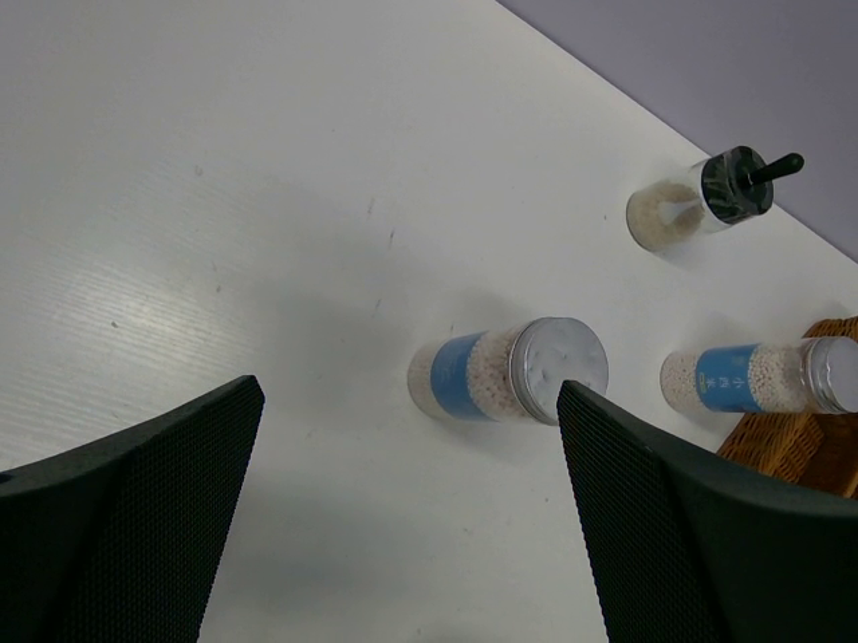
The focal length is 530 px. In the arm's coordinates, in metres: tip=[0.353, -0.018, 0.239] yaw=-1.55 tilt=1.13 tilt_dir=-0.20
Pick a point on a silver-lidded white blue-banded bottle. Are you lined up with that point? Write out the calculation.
Silver-lidded white blue-banded bottle: at (492, 375)
Going straight down, the gripper lands at: (278, 410)
Gap right in the image ≈ 0.094 m
Gap up in the image ≈ 0.018 m
Image right, in the arm's axes = (cos(yaw), sin(yaw)) = (cos(-1.55), sin(-1.55)) = (0.021, -1.000)
Image up, in the arm's axes = (-sin(yaw), cos(yaw)) = (1.000, 0.021)
Move = gap right × image right + gap up × image up = 0.094 × (0.021, -1.000) + 0.018 × (1.000, 0.021) = (0.020, -0.094) m
Target = tip + move = (0.353, -0.018) + (0.020, -0.094) = (0.373, -0.112) m
Length of the move = √(0.020² + (-0.094)²) = 0.096 m
Lined up (within 0.02 m)? 0.096 ≥ 0.02, so no
